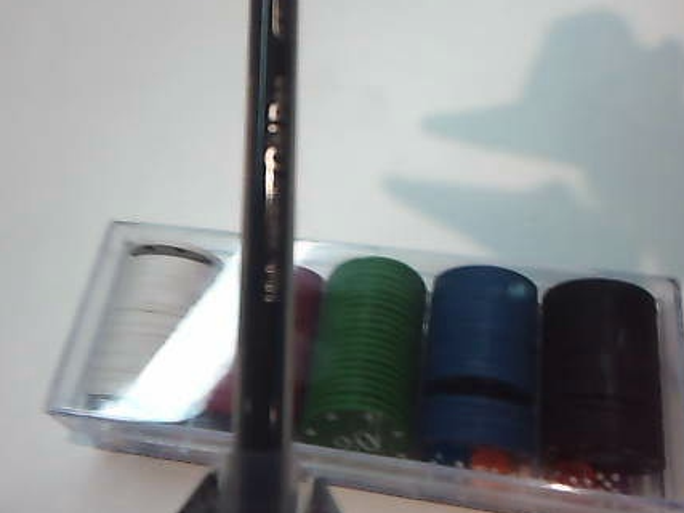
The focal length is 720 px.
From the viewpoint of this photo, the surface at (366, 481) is 10.2in away.
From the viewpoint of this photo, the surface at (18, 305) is 12.3in away.
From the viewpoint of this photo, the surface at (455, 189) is 12.6in away.
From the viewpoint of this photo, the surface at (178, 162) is 13.4in away.
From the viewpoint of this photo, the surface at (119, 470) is 10.9in away.
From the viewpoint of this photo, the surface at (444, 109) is 13.4in away.
